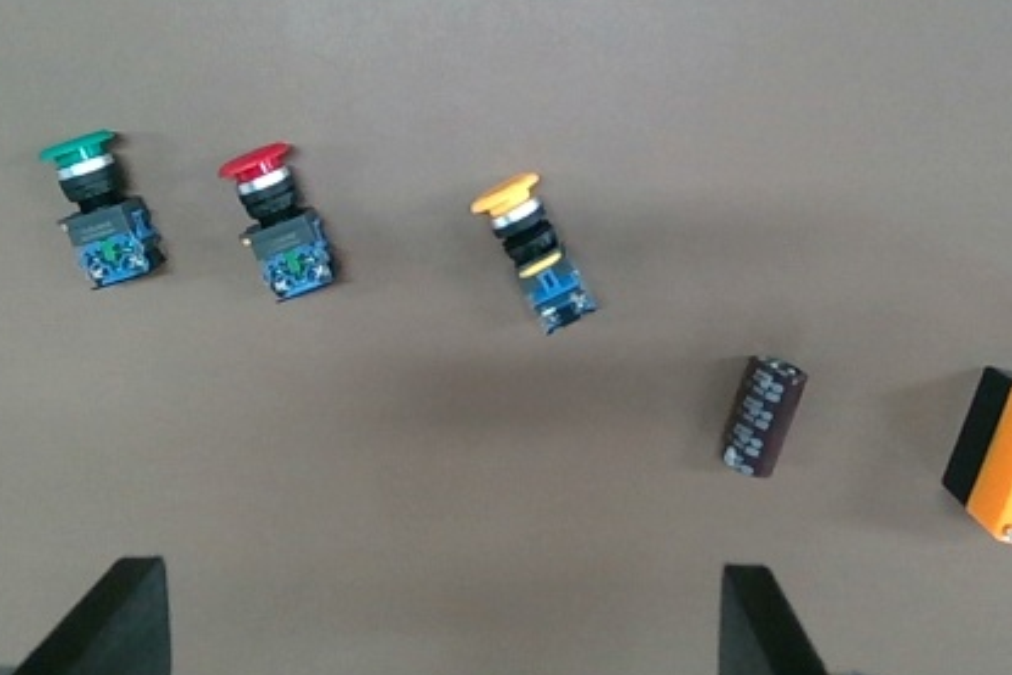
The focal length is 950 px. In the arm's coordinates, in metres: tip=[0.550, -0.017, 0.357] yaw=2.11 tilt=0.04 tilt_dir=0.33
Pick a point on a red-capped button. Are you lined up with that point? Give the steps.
Red-capped button: pixel (262, 162)
Going straight down, the gripper lands at: (494, 254)
Offset right in the image ~ -0.117 m
Offset up in the image ~ 0.055 m
Image right, in the arm's axes = (cos(yaw), sin(yaw)) = (cos(2.11), sin(2.11)) = (-0.513, 0.858)
Image up, in the arm's axes = (-sin(yaw), cos(yaw)) = (-0.858, -0.513)
Move = offset right * image right + offset up * image up = -0.117 * (-0.513, 0.858) + 0.055 * (-0.858, -0.513) = (0.013, -0.129) m
Goal = tip + move = (0.550, -0.017) + (0.013, -0.129) = (0.563, -0.146) m
Distance to move = sqrt(0.013**2 + (-0.129)**2) = 0.130 m
Lined up (within 0.02 m)? 0.130 >= 0.02, so no
